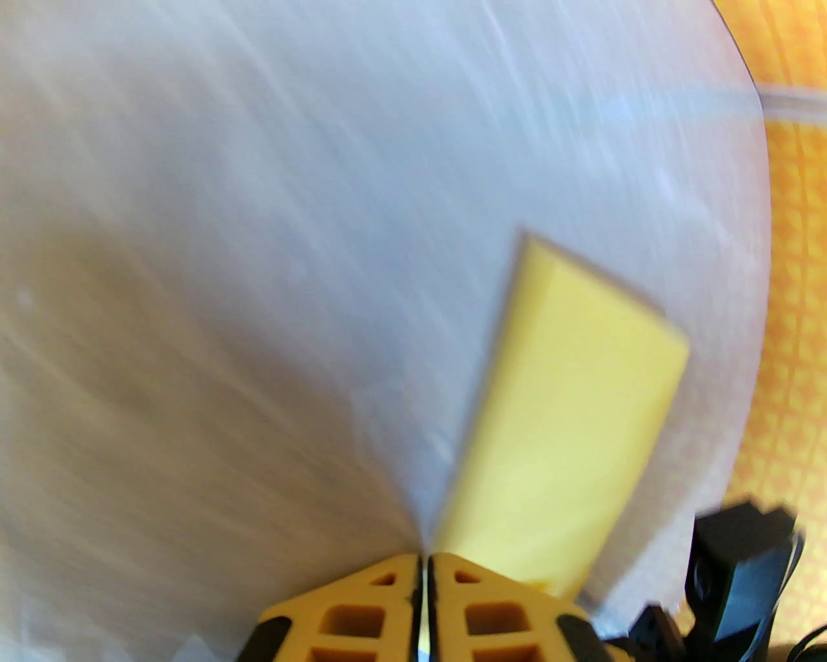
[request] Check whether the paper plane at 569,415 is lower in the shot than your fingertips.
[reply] no
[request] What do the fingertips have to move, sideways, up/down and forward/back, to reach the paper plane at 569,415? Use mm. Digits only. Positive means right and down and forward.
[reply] [49, -15, 28]
